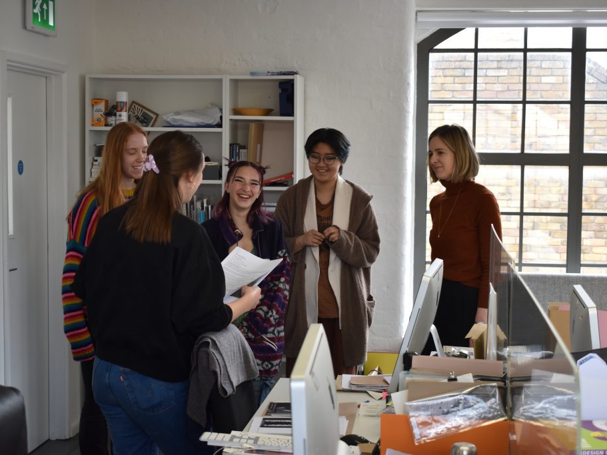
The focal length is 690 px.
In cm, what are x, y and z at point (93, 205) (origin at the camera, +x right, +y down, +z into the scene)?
(-83, -9, 276)

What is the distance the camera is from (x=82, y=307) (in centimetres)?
275

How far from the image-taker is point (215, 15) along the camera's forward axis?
449 cm

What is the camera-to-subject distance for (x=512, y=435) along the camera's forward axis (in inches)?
58.1

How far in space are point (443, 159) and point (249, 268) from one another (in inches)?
55.8

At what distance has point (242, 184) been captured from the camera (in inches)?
113

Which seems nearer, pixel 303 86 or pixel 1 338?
pixel 1 338

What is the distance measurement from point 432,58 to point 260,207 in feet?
7.94

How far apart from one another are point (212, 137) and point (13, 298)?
5.16ft

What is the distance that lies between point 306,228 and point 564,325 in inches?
52.7

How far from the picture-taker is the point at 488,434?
1.52 meters

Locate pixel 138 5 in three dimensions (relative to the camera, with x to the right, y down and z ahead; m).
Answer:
(-1.08, -1.45, 4.54)

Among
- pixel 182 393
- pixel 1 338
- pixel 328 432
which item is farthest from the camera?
pixel 1 338

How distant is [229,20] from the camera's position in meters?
4.48

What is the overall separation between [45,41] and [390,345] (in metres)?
2.75

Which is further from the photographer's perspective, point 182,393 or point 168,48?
point 168,48

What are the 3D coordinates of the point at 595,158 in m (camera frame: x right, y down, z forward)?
(2.02, -0.48, 4.73)

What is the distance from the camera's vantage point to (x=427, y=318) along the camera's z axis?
86.3 inches

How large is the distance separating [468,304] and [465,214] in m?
0.44

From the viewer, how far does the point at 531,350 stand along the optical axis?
1.22m

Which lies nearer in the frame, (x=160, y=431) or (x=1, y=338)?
(x=160, y=431)

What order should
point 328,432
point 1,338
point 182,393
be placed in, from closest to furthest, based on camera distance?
point 328,432 → point 182,393 → point 1,338

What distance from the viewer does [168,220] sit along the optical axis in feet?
6.57
